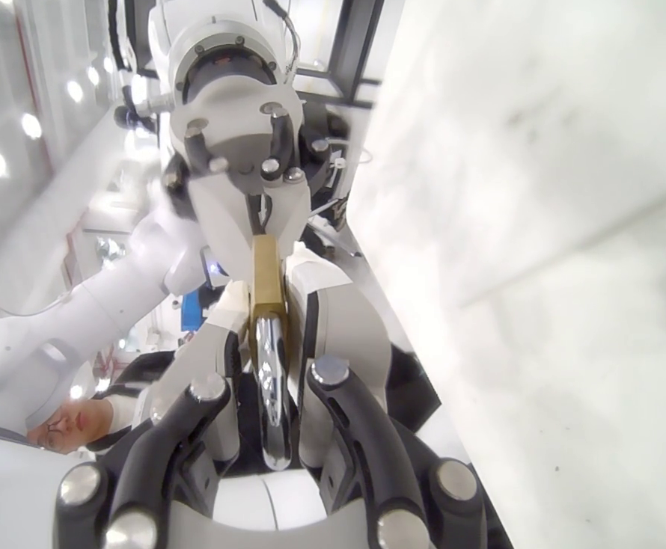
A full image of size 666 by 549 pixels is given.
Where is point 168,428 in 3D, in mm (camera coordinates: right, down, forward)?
(-35, 33, 70)

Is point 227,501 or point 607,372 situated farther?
point 227,501

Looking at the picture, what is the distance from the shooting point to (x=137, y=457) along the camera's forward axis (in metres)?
0.06

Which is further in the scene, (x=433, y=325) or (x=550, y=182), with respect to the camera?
(x=433, y=325)

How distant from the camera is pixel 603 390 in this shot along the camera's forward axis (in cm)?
20.9

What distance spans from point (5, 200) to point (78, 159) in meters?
1.28

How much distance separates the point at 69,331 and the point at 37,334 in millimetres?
35

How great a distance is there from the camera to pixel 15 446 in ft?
0.91

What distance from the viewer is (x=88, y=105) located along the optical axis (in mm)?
4494

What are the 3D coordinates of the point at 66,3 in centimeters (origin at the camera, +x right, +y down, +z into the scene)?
(-301.2, -313.1, 368.5)

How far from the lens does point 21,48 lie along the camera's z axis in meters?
3.25

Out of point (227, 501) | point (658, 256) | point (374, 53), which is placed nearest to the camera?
point (658, 256)

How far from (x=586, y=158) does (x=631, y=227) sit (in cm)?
5.1

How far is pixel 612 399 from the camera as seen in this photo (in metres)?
0.20

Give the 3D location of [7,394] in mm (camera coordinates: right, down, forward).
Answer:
(-377, 139, 351)

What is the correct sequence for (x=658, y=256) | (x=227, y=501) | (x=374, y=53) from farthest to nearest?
(x=374, y=53)
(x=227, y=501)
(x=658, y=256)

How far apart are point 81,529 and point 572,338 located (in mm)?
255

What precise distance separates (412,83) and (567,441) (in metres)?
0.38

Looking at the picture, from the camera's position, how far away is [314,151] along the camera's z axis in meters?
0.19

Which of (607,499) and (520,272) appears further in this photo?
(520,272)

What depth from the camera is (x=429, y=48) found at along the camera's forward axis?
39.9 cm

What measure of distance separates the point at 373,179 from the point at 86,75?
221.02 inches

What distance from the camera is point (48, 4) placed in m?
3.43
